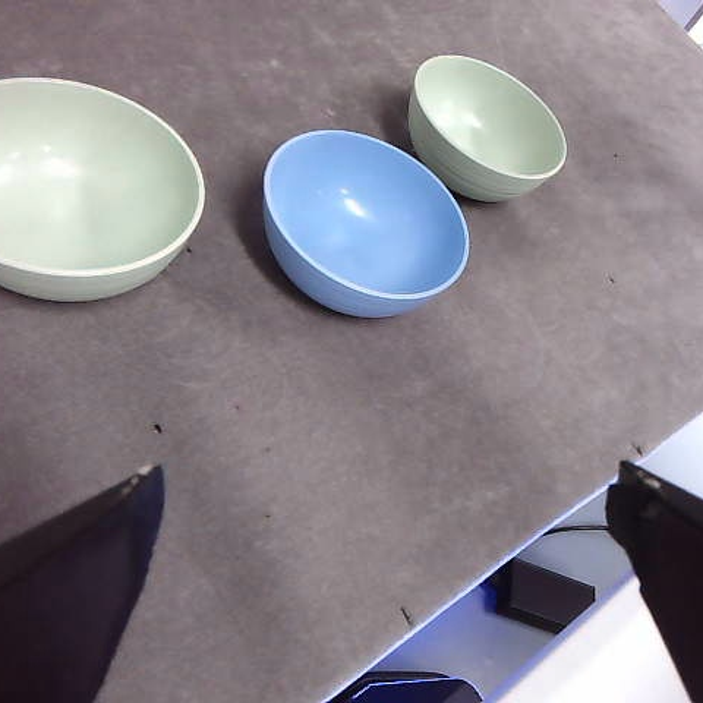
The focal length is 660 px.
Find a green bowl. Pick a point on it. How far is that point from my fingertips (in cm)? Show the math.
Where the fingertips would meet: at (389, 486), depth: about 13.3 cm
Green bowl: at (485, 132), depth: about 60.1 cm
Ahead = object depth - fingertip depth = 60.1 - 13.3 = 46.8 cm
Right of the fingertips: about 8.6 cm
Down from the fingertips: about -22.5 cm
Distance = sqrt(ahead^2 + right^2 + down^2) = sqrt(46.8^2 + 8.6^2 + (-22.5)^2) = 52.6 cm
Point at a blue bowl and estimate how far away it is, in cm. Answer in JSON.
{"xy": [365, 227], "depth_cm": 47.3}
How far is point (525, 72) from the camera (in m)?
0.717
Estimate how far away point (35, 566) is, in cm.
7.7
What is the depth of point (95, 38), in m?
0.486
